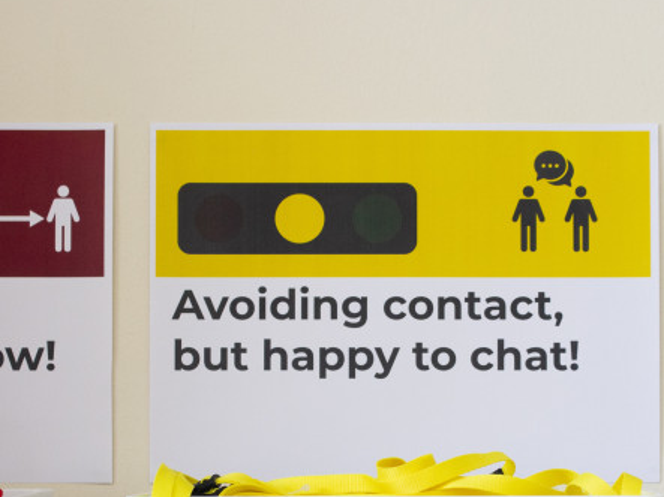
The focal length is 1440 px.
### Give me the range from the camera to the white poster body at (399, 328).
The camera is 85.8 centimeters from the white poster body at (399, 328).

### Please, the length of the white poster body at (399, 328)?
About 30.0 centimeters, I think.

